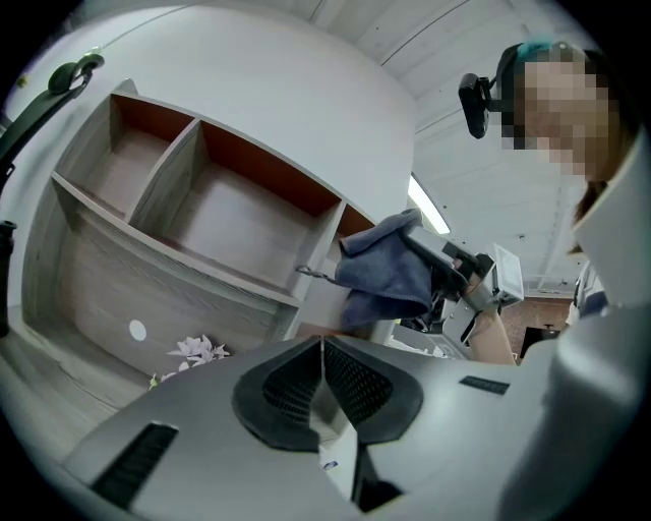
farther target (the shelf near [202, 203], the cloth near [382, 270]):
shelf
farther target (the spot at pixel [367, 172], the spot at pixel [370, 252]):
spot at pixel [367, 172]
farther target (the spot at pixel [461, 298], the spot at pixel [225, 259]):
spot at pixel [225, 259]
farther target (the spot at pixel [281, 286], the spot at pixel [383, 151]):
spot at pixel [383, 151]
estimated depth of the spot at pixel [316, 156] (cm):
40
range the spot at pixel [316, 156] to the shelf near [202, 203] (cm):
33
